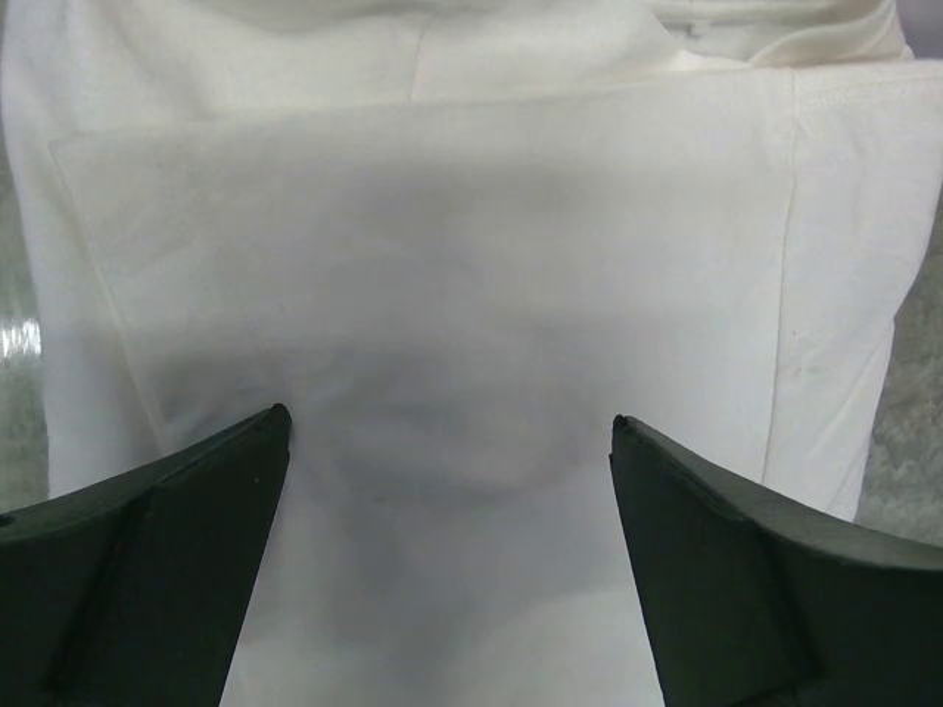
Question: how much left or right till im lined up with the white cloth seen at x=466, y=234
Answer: right 4 mm

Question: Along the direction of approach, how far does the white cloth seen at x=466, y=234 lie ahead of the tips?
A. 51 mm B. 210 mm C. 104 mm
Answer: A.

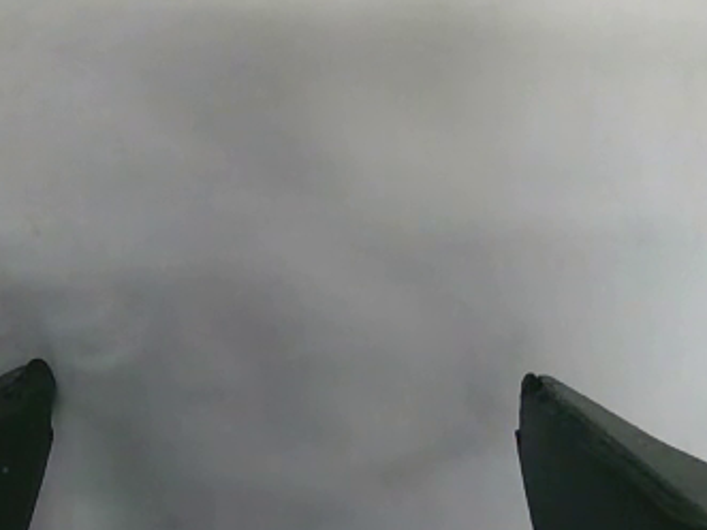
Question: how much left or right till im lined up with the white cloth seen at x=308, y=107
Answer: right 4 mm

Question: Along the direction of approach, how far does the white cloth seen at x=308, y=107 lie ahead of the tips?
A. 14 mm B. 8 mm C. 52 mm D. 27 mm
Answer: C.

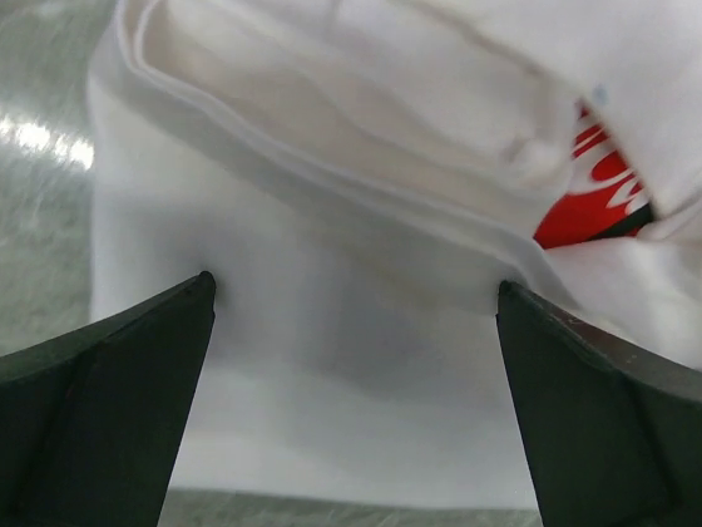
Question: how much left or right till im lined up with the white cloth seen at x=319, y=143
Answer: left 11 mm

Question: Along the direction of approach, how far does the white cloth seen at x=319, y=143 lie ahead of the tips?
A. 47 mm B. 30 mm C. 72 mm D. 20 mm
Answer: B.

